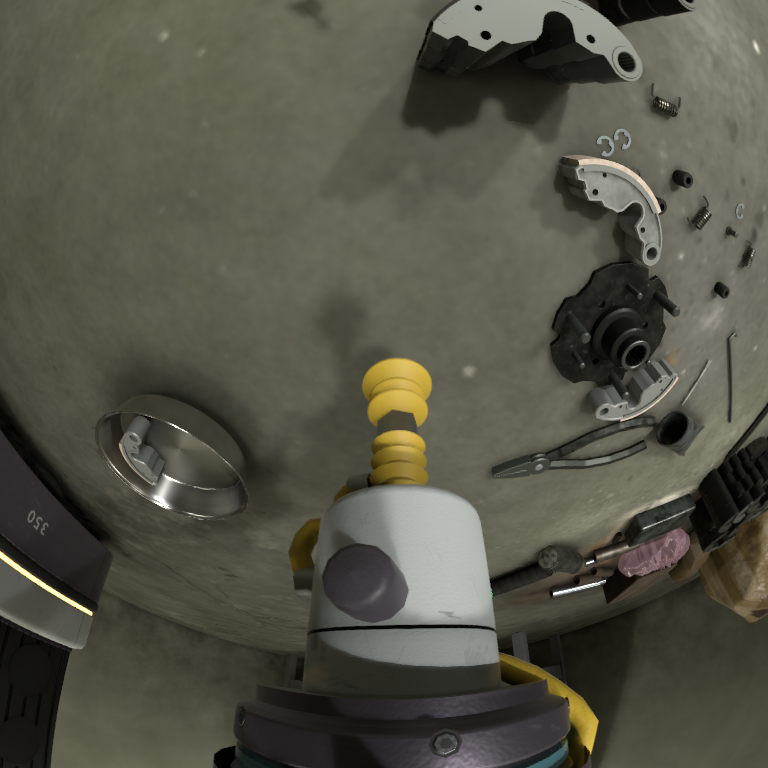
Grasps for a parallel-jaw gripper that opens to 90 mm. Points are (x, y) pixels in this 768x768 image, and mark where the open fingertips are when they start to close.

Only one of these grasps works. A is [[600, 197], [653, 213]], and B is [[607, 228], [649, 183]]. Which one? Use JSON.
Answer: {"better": "B", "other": "finger_hits_object"}

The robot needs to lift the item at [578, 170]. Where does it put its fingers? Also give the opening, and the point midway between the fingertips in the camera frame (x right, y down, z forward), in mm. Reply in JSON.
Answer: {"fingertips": [[593, 227], [641, 165]], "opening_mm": 50, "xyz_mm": [129, -104, 142]}

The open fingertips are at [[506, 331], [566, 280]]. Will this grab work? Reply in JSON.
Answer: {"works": false, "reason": "misses"}

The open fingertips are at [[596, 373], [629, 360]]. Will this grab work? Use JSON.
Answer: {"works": true}

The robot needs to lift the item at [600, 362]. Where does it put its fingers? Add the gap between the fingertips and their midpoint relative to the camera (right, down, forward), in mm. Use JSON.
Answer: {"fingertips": [[580, 410], [628, 374]], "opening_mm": 48, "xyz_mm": [170, 7, 232]}

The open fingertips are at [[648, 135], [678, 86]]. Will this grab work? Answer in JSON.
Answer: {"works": true}

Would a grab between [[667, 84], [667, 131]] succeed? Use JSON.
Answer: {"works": true}

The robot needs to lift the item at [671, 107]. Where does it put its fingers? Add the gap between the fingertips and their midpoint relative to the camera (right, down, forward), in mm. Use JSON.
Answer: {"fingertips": [[647, 122], [669, 85]], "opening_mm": 33, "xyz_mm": [152, -155, 103]}

